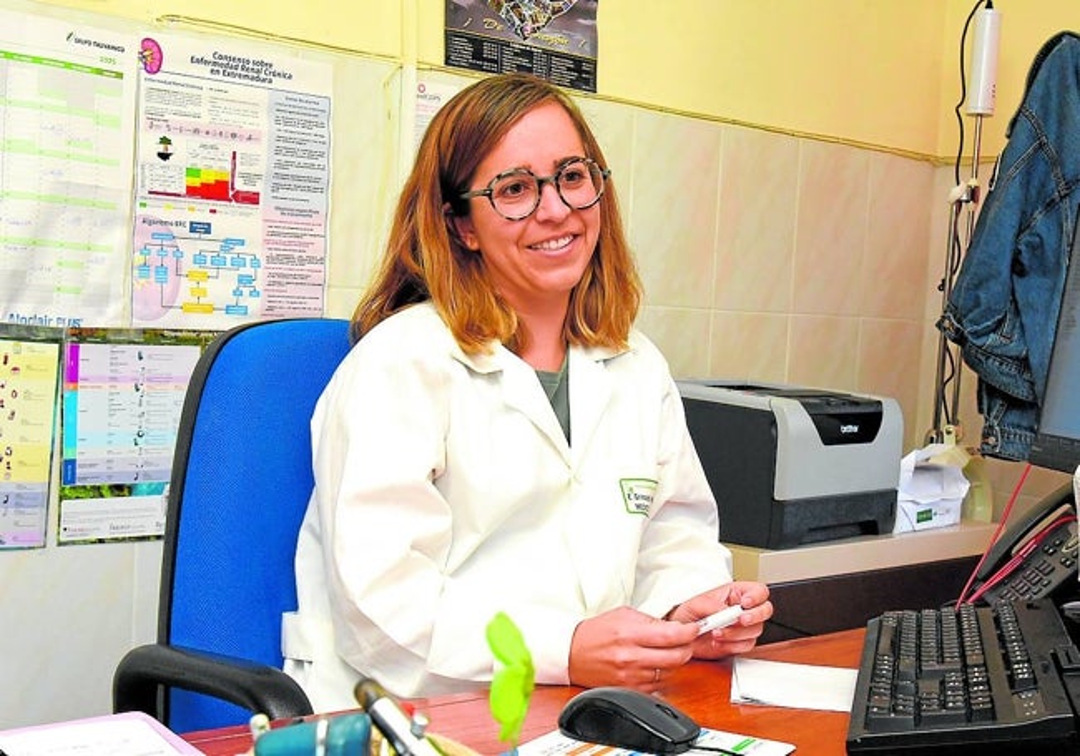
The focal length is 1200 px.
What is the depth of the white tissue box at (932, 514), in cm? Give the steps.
Edges: (895, 517), (960, 516)
Actual size ~ 13.4 cm
Size in the image = sqrt((960 - 895)**2 + (517 - 516)**2) = 65 px
Depth = focal length * actual size / size in the image = 1200 * 13.4 / 65 = 247.4 cm
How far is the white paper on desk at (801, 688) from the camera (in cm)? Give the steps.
Edges: (730, 680), (854, 691)
Actual size ~ 12.5 cm
Size in the image = sqrt((854 - 730)**2 + (691 - 680)**2) = 124 px
Depth = focal length * actual size / size in the image = 1200 * 12.5 / 124 = 121.0 cm
